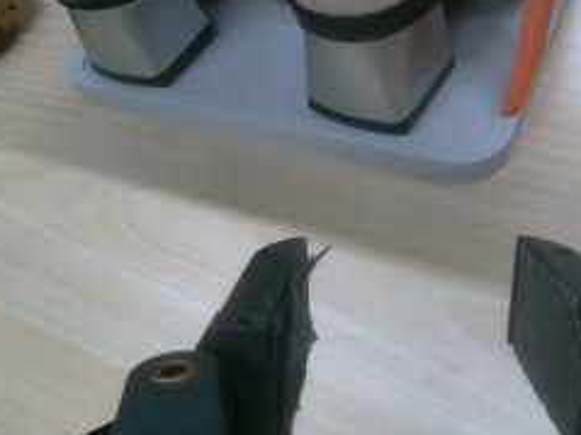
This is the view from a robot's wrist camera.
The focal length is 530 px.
1. Which one is closer to the lens, the metallic heels at (373, 66) or pixel (570, 390), in this image?
pixel (570, 390)
2. Tell which is farther away: pixel (251, 74) or pixel (521, 215).
pixel (251, 74)
3. How far back from pixel (536, 57) is pixel (159, 100) along the optical axis?
0.074 m
4. Given 0.09 m, is pixel (171, 263) nearer the camera than that?
no
5. How far away does pixel (278, 173) sit from the point where this was shot?
0.233 m
